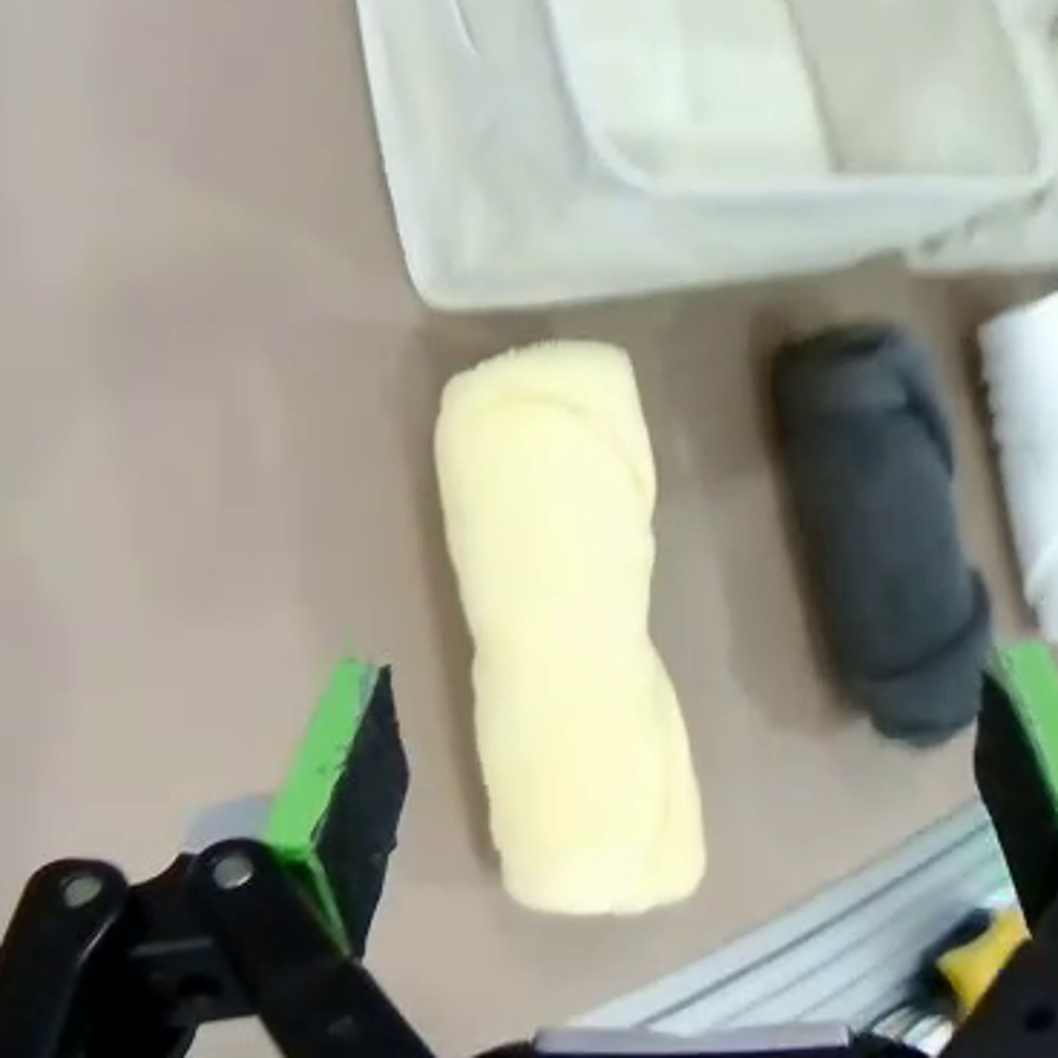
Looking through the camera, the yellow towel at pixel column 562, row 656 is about 35.6 cm away.
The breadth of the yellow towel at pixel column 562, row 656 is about 6.4 cm.
